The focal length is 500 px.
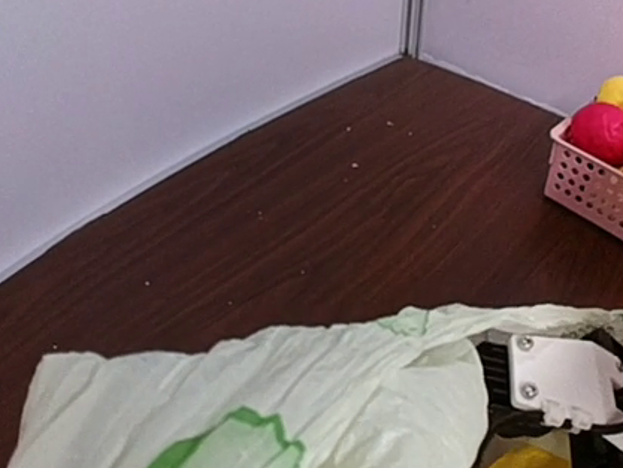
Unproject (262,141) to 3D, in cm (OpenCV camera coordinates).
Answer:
(-6.5, -12.1, 65.0)

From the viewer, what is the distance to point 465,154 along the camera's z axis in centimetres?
61.6

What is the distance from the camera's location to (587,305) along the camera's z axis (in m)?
0.428

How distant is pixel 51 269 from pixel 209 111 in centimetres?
28.4

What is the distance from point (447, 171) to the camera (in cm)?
59.1

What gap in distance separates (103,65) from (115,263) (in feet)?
0.707

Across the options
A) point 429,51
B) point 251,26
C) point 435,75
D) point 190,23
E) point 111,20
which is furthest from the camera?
point 429,51

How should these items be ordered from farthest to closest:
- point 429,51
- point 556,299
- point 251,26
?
point 429,51 → point 251,26 → point 556,299

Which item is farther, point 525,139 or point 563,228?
point 525,139

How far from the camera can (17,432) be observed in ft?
1.176

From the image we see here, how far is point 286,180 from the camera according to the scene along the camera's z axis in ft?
1.924

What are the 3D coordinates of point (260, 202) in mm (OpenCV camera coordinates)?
(-57, -35, 560)

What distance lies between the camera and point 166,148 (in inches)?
24.28

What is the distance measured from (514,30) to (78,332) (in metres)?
0.759

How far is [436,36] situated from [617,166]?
48.9 cm

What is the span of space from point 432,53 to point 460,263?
0.550m

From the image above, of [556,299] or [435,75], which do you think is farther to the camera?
[435,75]

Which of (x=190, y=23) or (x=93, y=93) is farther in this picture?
(x=190, y=23)

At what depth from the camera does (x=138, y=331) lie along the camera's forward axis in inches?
17.10

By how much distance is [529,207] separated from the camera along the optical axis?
1.760ft

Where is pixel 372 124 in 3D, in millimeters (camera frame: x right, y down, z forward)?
(82, -149, 674)

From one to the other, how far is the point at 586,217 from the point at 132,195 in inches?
20.99

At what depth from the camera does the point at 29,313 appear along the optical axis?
452 millimetres
